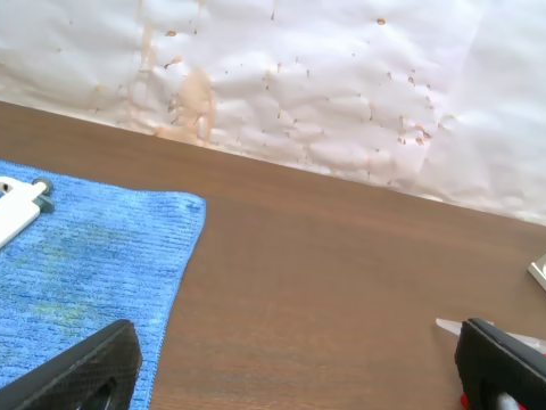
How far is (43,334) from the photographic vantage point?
264 mm

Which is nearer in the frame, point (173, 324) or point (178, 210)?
point (173, 324)

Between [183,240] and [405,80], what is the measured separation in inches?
16.16

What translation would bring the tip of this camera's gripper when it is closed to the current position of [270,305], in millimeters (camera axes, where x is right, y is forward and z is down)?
(-7, 243, 56)

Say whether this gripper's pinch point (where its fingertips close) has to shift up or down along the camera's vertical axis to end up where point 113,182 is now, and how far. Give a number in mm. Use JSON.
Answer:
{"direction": "up", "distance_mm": 63}

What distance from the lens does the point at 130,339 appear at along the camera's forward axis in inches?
3.83

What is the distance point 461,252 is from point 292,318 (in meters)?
0.305

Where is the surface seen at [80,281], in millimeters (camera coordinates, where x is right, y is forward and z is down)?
(-159, 311, 64)

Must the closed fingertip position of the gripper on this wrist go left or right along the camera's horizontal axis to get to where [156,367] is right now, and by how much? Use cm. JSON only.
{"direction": "left", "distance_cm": 8.7}

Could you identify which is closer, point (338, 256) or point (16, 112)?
point (338, 256)

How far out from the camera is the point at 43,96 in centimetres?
58.1

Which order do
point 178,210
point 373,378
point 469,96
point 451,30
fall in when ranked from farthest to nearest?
1. point 469,96
2. point 451,30
3. point 178,210
4. point 373,378

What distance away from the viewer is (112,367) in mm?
88

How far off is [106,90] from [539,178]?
0.740m

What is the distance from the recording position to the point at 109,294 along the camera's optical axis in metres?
0.307

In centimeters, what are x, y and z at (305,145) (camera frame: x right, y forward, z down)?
(5.4, 60.5, -9.8)

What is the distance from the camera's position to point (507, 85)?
560 millimetres

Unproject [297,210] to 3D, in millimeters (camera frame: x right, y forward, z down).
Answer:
(34, 503, 7)

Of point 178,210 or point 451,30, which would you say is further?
point 451,30

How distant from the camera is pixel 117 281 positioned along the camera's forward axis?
320 mm

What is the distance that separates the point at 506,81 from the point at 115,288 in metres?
0.614

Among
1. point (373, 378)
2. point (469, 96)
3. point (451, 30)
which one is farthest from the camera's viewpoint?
point (469, 96)

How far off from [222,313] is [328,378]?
10.2 centimetres

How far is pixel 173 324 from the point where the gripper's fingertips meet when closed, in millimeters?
227

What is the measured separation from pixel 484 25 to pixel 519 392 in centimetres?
60.7

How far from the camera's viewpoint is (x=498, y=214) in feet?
2.147

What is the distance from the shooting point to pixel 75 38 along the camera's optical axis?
0.544 meters
